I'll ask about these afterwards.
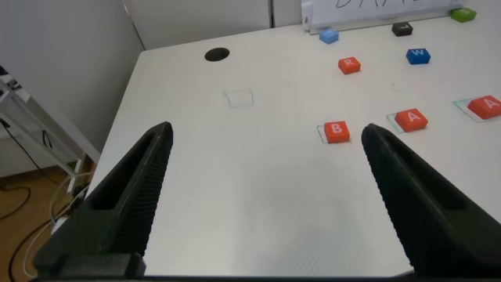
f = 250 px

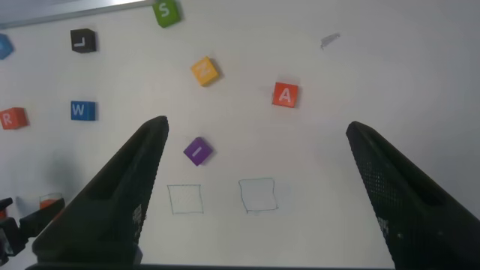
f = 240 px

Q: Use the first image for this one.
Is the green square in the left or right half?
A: right
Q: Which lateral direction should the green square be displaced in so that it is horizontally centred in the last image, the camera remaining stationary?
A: right
